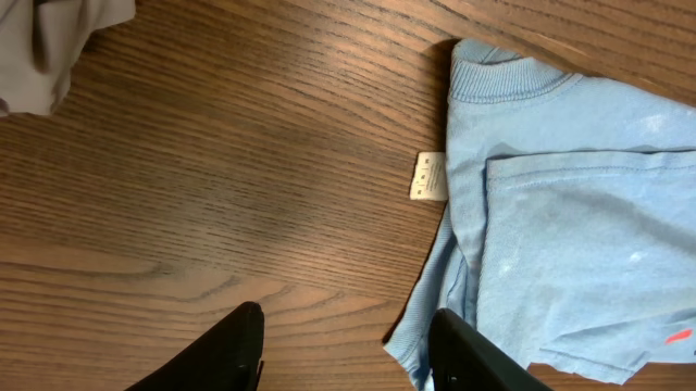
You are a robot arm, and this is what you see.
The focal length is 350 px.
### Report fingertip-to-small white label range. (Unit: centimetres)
about 10.9 centimeters

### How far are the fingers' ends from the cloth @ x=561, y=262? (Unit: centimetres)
about 15.7 centimeters

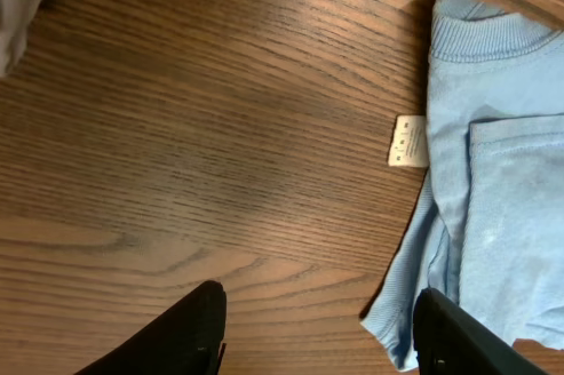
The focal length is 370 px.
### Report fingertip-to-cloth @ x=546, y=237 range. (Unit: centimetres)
about 15.7 centimeters

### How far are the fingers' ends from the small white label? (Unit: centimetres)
about 11.0 centimeters

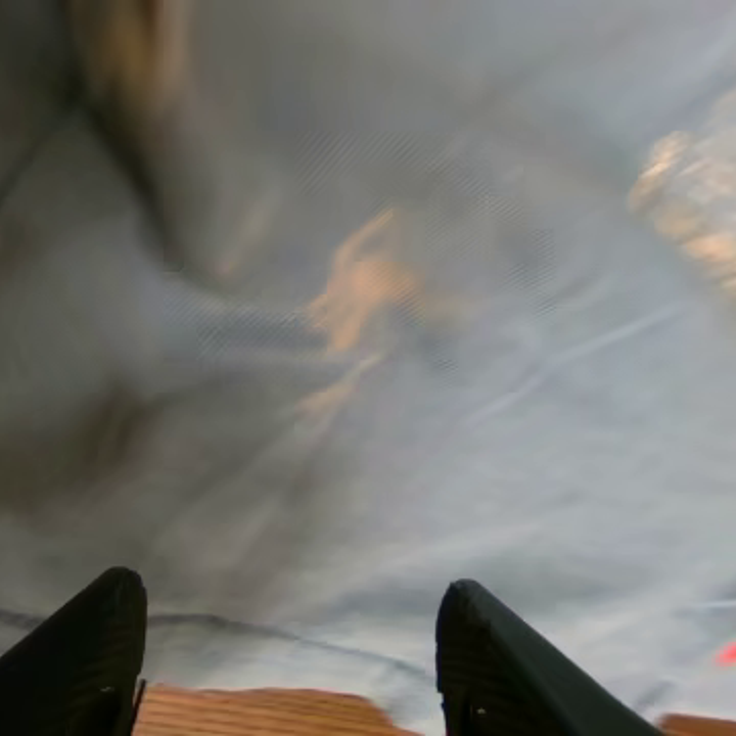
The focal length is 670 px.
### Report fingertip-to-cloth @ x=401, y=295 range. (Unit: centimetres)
about 5.9 centimeters

